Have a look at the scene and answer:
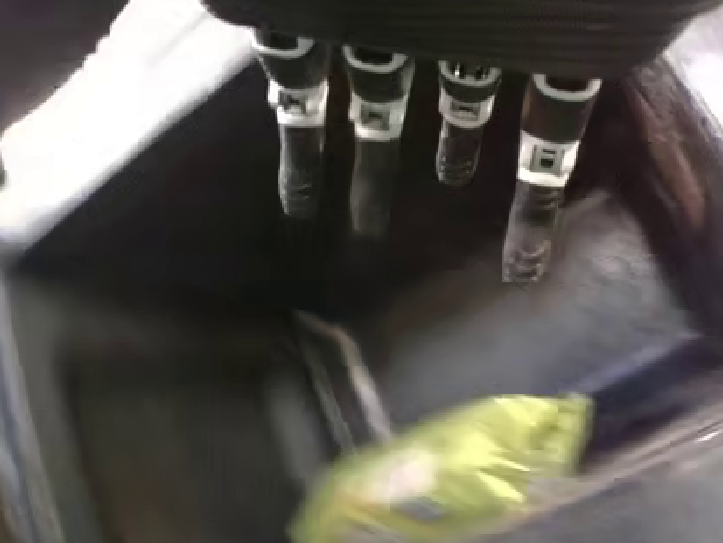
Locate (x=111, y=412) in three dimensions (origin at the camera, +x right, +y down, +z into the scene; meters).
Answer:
(-0.135, 0.078, 0.332)

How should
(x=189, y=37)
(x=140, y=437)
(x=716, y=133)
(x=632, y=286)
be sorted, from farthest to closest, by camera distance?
(x=632, y=286) → (x=140, y=437) → (x=189, y=37) → (x=716, y=133)

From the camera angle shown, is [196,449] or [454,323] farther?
[454,323]

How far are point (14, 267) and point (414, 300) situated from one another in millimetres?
305

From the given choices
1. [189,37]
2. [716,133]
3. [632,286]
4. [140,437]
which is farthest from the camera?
[632,286]

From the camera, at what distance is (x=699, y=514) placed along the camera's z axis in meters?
0.15

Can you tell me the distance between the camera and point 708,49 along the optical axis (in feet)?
0.52

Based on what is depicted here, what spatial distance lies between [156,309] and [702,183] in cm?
31.8

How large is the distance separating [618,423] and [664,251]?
124mm

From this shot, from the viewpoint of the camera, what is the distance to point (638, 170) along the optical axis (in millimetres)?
417

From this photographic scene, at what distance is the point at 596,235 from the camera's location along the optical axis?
0.45 metres

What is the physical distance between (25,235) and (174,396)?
142 mm

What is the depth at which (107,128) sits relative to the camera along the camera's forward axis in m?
0.27

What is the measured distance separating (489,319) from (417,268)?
0.234 ft

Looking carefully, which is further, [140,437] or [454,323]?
[454,323]

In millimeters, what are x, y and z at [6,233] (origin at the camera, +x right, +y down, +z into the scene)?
(-177, -14, 291)

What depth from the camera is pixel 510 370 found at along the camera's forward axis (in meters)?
0.47

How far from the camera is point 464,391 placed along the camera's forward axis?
487 mm

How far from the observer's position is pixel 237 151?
28.9 centimetres

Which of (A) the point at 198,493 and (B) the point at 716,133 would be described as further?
(A) the point at 198,493

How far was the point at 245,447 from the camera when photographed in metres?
0.42

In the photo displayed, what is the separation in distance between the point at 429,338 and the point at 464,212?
4.32 inches

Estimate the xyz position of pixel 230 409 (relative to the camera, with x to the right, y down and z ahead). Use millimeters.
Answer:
(-88, 93, 425)
